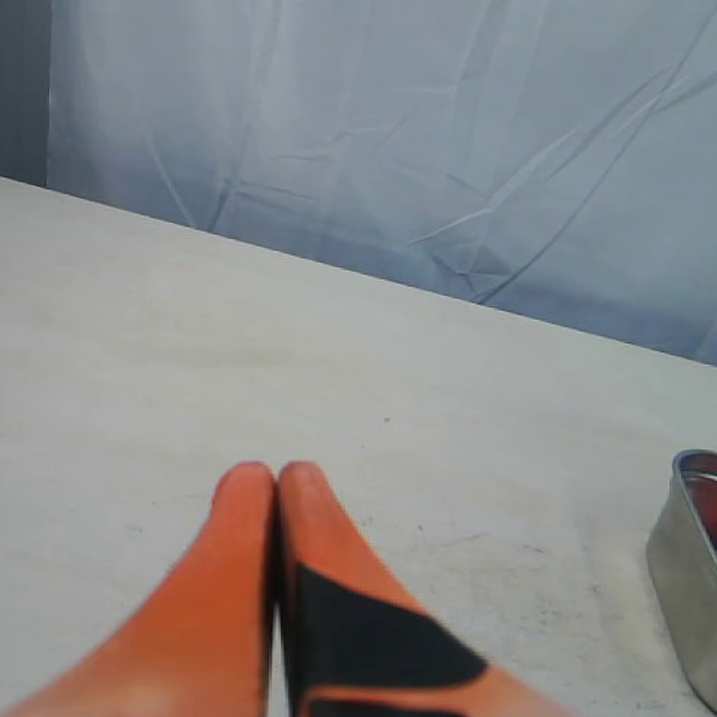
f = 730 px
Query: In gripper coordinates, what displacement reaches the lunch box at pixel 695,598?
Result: right: 20.0 cm, then down: 17.2 cm, then forward: 18.2 cm
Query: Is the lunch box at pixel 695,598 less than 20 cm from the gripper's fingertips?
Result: no
